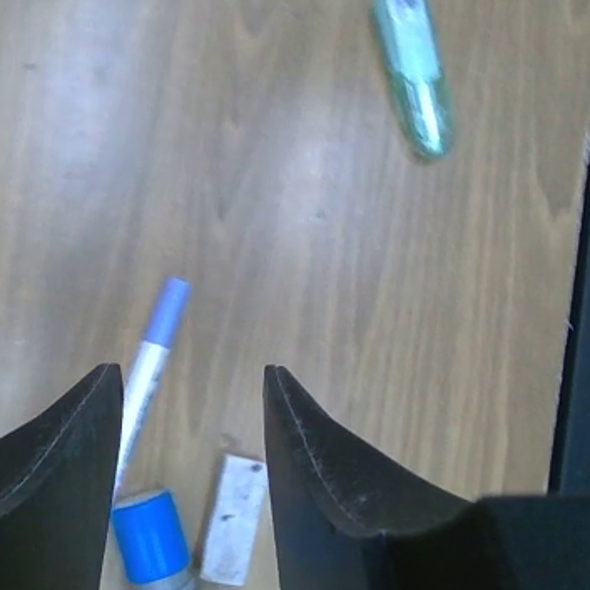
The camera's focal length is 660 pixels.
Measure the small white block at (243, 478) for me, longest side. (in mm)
53 millimeters.
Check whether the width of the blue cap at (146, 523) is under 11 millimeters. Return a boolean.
False
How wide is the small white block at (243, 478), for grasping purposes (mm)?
21 millimeters.
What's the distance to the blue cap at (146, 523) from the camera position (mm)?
264 millimeters.
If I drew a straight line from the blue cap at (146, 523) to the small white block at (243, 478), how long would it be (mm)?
47 millimeters.
